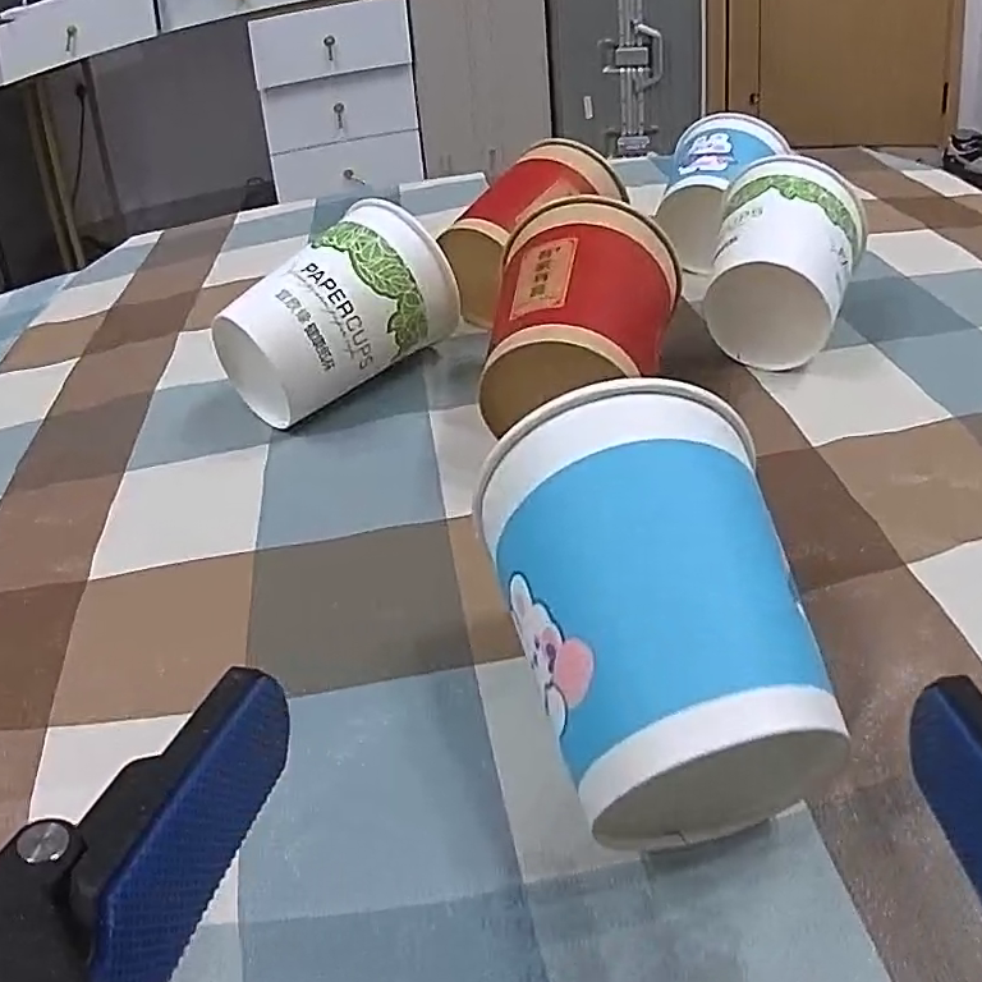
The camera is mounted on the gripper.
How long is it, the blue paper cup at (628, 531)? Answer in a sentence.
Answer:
From one end to the other, the blue paper cup at (628, 531) is roughly 4.3 inches.
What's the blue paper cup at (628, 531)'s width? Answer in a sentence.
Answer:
Measured across, the blue paper cup at (628, 531) comes to 2.4 inches.
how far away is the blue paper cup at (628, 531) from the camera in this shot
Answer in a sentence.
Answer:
Along the camera's viewing axis, the blue paper cup at (628, 531) is 6.6 inches out.
